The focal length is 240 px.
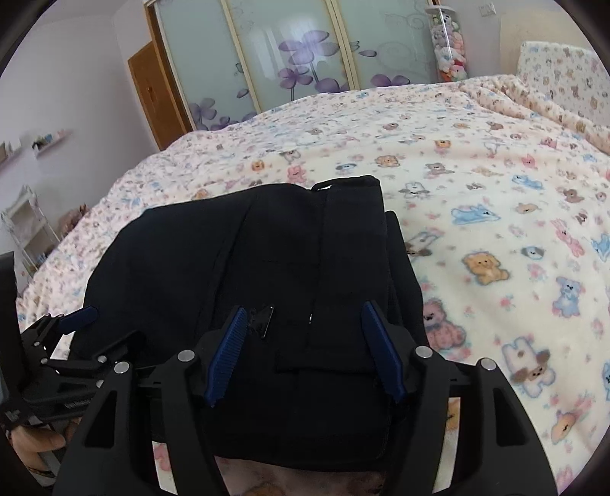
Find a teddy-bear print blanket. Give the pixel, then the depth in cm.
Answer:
(495, 229), 15.4 cm

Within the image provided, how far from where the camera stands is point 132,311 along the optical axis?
0.147 metres

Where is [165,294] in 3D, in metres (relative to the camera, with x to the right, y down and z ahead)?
(-0.105, 0.034, 0.153)

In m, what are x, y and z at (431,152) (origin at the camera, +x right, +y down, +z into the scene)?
(0.173, -0.133, 0.269)

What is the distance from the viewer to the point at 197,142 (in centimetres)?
84.6

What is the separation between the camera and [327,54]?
1.390 meters

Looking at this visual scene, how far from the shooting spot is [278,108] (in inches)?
38.08

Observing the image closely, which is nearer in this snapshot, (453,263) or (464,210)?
(453,263)

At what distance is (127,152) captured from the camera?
213.7 cm

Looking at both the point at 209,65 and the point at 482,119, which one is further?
the point at 209,65

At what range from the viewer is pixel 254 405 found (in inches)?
3.59

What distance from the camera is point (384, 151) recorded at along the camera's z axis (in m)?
0.299

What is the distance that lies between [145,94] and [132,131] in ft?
1.787

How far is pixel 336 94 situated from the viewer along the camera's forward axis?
85.4 cm

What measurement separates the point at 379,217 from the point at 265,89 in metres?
2.047

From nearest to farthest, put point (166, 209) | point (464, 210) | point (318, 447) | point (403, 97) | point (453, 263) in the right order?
point (318, 447)
point (453, 263)
point (464, 210)
point (166, 209)
point (403, 97)

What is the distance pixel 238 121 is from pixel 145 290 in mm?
2153

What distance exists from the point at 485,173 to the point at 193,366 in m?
0.330
